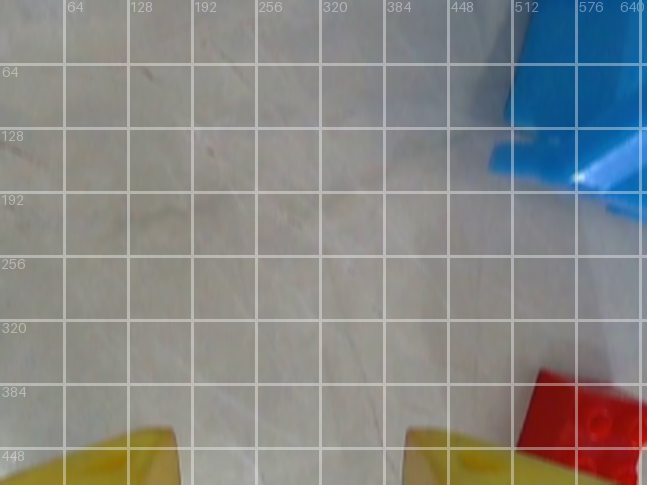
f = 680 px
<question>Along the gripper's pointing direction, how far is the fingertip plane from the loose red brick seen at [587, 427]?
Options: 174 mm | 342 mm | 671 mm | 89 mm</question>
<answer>89 mm</answer>
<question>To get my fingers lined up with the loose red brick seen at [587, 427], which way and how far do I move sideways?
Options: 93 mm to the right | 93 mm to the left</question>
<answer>93 mm to the right</answer>
